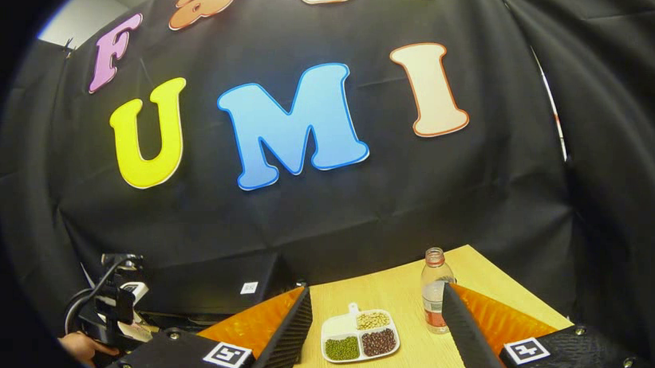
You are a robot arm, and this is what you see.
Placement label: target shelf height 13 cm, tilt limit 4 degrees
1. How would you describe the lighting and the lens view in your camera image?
Well lit, with wide-angle distortion
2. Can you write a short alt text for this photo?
A robot gripper faces a wooden table with a divided white dish and a plastic bottle, in front of a black backdrop with colourful letters.
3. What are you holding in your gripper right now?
Nothing, it's open and empty
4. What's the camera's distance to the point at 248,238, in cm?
67.5 cm or so.
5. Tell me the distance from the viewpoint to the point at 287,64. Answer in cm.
59.8 cm, roughly.
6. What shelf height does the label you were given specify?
13 cm
